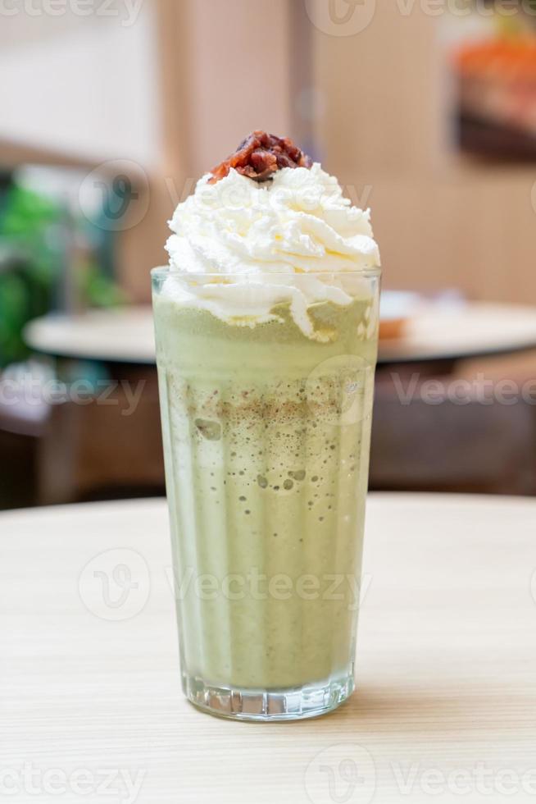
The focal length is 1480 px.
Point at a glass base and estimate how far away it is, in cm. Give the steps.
Location: (268, 700)
Opposite edges: (189, 700), (345, 700)
Size in pixels = 345 - 189 = 156 px
True size ≈ 5.5 cm
Distance from the camera = focal length × true size / size in pixels = 1480 × 5.5 / 156 = 52.2 cm
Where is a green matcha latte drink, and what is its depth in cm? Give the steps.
Location: (267, 431)
Opposite edges: (267, 136), (267, 719)
Size in pixels = 719 - 136 = 583 px
True size ≈ 20.5 cm
Distance from the camera = focal length × true size / size in pixels = 1480 × 20.5 / 583 = 52.0 cm
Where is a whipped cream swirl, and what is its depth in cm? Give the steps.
Location: (270, 247)
Opposite edges: (170, 253), (373, 240)
Size in pixels = √((373 - 170)² + (253 - 240)²) = 203 px
True size ≈ 7.0 cm
Distance from the camera = focal length × true size / size in pixels = 1480 × 7.0 / 203 = 51.0 cm
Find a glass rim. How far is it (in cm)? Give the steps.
Location: (274, 273)
Opposite edges: (151, 273), (380, 273)
Size in pixels = 380 - 151 = 229 px
True size ≈ 8.0 cm
Distance from the camera = focal length × true size / size in pixels = 1480 × 8.0 / 229 = 51.7 cm
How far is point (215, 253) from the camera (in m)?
0.509
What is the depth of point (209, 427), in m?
0.517
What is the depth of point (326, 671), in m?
0.527
